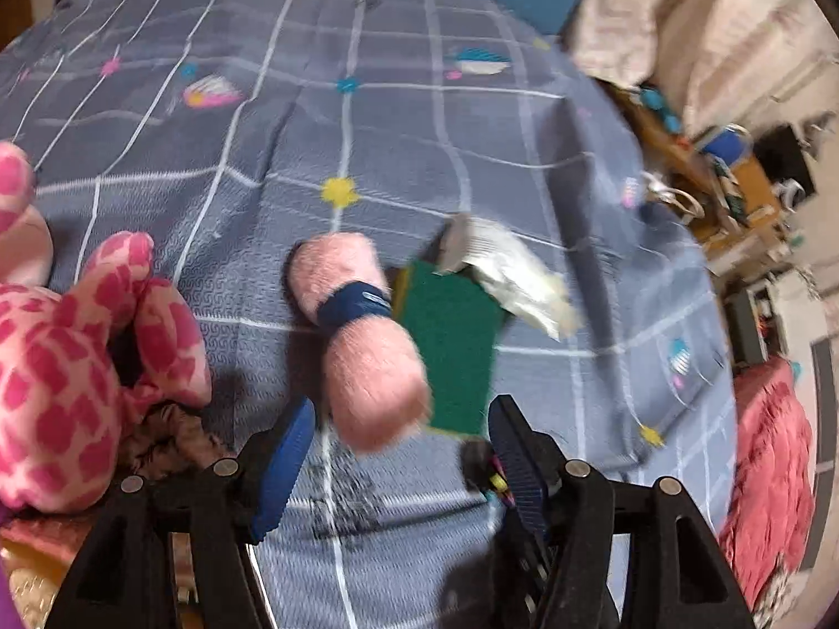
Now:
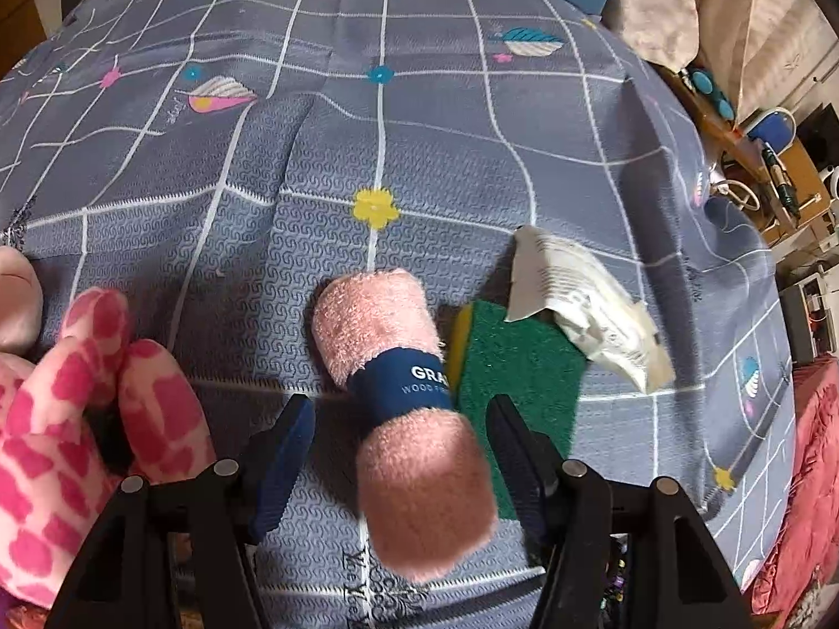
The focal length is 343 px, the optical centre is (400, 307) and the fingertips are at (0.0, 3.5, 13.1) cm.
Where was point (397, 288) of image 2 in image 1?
[356, 243]
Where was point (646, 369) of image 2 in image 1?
[556, 320]
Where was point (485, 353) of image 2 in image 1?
[420, 298]
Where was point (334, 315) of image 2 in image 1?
[309, 261]
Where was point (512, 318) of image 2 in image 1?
[440, 271]
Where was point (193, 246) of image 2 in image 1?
[198, 212]
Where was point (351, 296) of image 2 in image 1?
[322, 247]
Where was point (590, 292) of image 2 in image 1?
[505, 256]
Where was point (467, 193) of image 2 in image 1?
[414, 184]
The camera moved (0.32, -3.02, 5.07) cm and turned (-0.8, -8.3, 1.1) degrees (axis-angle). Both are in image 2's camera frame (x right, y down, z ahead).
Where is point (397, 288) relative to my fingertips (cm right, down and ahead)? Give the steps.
Match in image 1: (356, 243)
Lens distortion: small
Corrected for the turn = (356, 243) rotated by (0.8, 8.3, -1.1) degrees = (405, 239)
Shift in y = 239 - 288 = -49 px
Pixels from centre = 239 - 307 = -68 px
Depth = (focal length * move down - pixels from centre * move ahead) / shift = (343 * (-3.02) - (-68) * 5.07) / (-49) = (-1035.86 - (-344.76)) / (-49) = -691.1 / (-49) = 14.1 cm
Right of the camera = (x - centre x) * depth / focal length = (397 - 400) * 14.1 / 343 = -0.1 cm
Down from the camera = (y - centre y) * depth / focal length = (288 - 307) * 14.1 / 343 = -0.8 cm
Offset = (right, down, depth) - fingertips = (-0.1, -0.8, 14.1) - (0.0, 3.5, 13.1) = (-0.1, -4.3, 1.0) cm
Would the fingertips close on that exact spot? no
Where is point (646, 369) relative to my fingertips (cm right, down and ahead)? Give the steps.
Match in image 1: (556, 320)
Lens distortion: too large to triangulate
Depth: about 14.8 cm
Right of the camera: about 13.3 cm
Down from the camera: about 3.3 cm
Offset = (right, down, depth) - fingertips = (13.3, 3.3, 14.8) - (0.0, 3.5, 13.1) = (13.3, -0.2, 1.7) cm
Would the fingertips close on that exact spot? no
